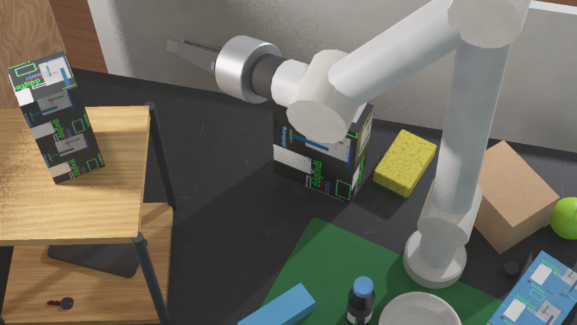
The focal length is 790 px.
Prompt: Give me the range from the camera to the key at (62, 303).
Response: It's roughly 1.30 m from the lens.

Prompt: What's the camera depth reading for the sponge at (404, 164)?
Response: About 1.44 m.

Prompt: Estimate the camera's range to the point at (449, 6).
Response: Somewhere near 0.85 m.

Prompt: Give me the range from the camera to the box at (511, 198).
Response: Close to 1.33 m.

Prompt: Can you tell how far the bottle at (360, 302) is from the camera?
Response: It's 1.22 m away.

